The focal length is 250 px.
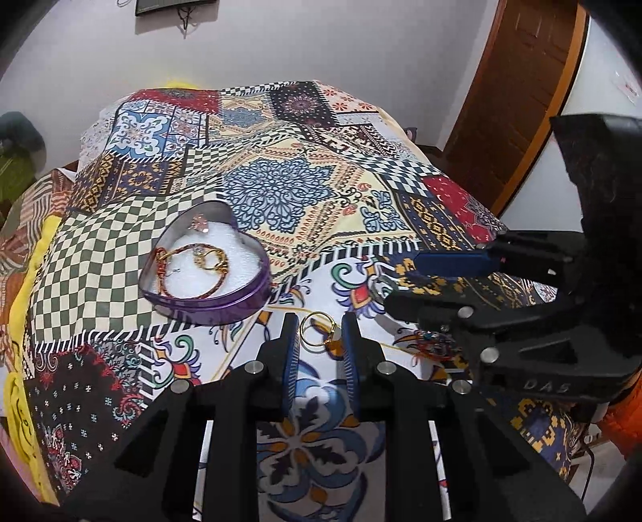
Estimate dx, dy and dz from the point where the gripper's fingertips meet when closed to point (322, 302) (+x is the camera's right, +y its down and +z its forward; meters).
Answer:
(0.001, -0.007, 0.021)

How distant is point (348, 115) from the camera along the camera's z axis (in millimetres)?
558

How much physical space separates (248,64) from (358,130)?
92.2cm

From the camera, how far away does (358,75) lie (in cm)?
120.7

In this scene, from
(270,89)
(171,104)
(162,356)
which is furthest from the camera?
(270,89)

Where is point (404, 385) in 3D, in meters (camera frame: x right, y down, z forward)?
(0.027, 0.041, 0.069)

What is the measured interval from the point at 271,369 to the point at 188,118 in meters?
0.548

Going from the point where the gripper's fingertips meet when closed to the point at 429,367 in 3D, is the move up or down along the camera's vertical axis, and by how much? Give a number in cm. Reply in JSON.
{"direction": "down", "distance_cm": 3.1}

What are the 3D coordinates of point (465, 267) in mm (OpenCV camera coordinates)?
(93, 6, 140)

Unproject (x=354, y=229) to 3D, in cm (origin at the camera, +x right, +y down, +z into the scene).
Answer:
(2.7, -2.4, 20.1)

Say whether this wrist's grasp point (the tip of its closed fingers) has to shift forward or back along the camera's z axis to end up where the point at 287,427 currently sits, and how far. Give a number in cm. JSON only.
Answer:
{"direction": "back", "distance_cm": 2.9}

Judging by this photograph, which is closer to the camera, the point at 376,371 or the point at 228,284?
the point at 376,371

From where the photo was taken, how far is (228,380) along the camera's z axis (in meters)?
0.070

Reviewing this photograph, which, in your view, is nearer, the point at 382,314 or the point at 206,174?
the point at 382,314

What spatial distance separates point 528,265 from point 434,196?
0.208 metres

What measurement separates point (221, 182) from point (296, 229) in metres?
0.120

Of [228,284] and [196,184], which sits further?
[196,184]

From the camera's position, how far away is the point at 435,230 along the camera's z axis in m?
0.243

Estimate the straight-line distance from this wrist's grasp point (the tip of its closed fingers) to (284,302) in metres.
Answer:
0.044

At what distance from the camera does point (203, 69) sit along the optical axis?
855 millimetres

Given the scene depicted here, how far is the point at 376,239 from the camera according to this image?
199 millimetres

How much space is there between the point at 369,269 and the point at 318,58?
142.1 centimetres

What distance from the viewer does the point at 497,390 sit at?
0.206ft

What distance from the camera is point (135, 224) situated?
21.1 centimetres

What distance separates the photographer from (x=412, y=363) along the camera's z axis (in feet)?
0.426

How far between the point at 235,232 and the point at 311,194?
96 mm

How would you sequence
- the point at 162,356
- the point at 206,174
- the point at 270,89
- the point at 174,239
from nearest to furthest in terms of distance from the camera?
the point at 162,356
the point at 174,239
the point at 206,174
the point at 270,89
